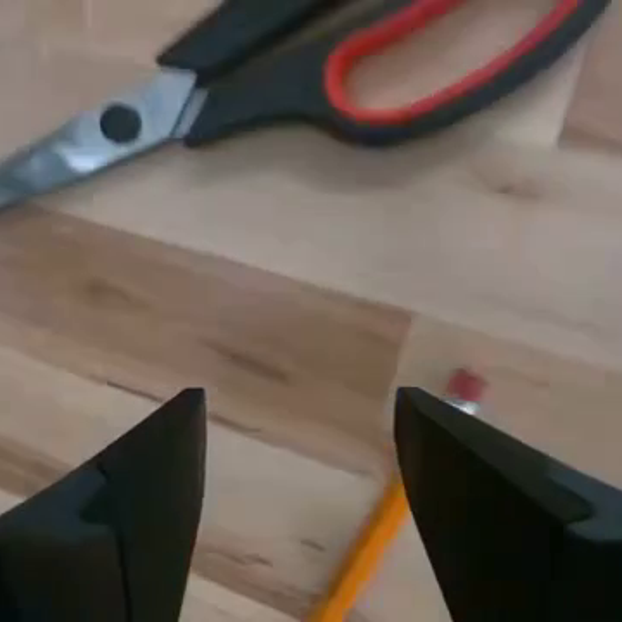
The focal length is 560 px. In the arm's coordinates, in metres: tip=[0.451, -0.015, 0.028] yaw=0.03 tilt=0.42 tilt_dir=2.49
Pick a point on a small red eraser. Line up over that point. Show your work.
Small red eraser: at (465, 387)
Spot straight below the gripper: (340, 376)
Offset right in the picture: about 0.029 m
Offset up in the picture: about -0.001 m
Picture right, in the arm's axes = (cos(yaw), sin(yaw)) = (cos(0.03), sin(0.03)) = (1.000, 0.030)
Picture up, in the arm's axes = (-sin(yaw), cos(yaw)) = (-0.030, 1.000)
Move = offset right * picture right + offset up * picture up = 0.029 * (1.000, 0.030) + (-0.001) * (-0.030, 1.000) = (0.029, 0.000) m
Target = tip + move = (0.451, -0.015) + (0.029, 0.000) = (0.480, -0.015) m
Length of the move = sqrt(0.029^2 + 0.000^2) = 0.029 m
Lined up already (within 0.02 m)? 0.029 >= 0.02, so no
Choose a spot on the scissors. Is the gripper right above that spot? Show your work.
Scissors: at (223, 88)
Spot straight below the gripper: (340, 376)
Offset right in the picture: about -0.028 m
Offset up in the picture: about 0.069 m
Picture right, in the arm's axes = (cos(yaw), sin(yaw)) = (cos(0.03), sin(0.03)) = (1.000, 0.030)
Picture up, in the arm's axes = (-sin(yaw), cos(yaw)) = (-0.030, 1.000)
Move = offset right * picture right + offset up * picture up = -0.028 * (1.000, 0.030) + 0.069 * (-0.030, 1.000) = (-0.030, 0.068) m
Target = tip + move = (0.451, -0.015) + (-0.030, 0.068) = (0.421, 0.053) m
Length of the move = sqrt((-0.030)^2 + 0.068^2) = 0.074 m
Lined up (within 0.02 m)? 0.074 >= 0.02, so no
